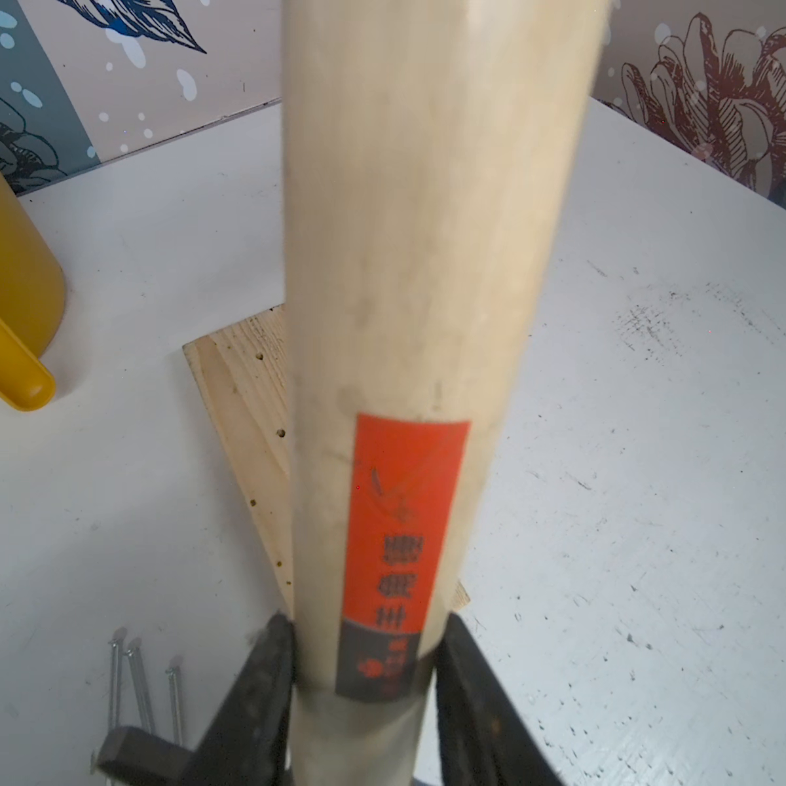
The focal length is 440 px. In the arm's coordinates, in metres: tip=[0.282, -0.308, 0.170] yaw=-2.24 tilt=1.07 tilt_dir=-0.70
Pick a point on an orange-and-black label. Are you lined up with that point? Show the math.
Orange-and-black label: pixel (406, 538)
Going straight down, the gripper lands at: (363, 634)
Gap right in the picture: about 0.004 m
Gap up in the picture: about 0.007 m
Picture right, in the arm's axes = (cos(yaw), sin(yaw)) = (cos(-2.24), sin(-2.24)) = (-0.620, -0.784)
Picture up, in the arm's axes = (-sin(yaw), cos(yaw)) = (0.784, -0.620)
Move = gap right * picture right + gap up * picture up = 0.004 * (-0.620, -0.784) + 0.007 * (0.784, -0.620) = (0.003, -0.007) m
Goal = tip + move = (0.282, -0.308) + (0.003, -0.007) = (0.285, -0.315) m
Distance to move = sqrt(0.003^2 + (-0.007)^2) = 0.008 m
Lined up (within 0.02 m)? 0.008 < 0.02, so yes
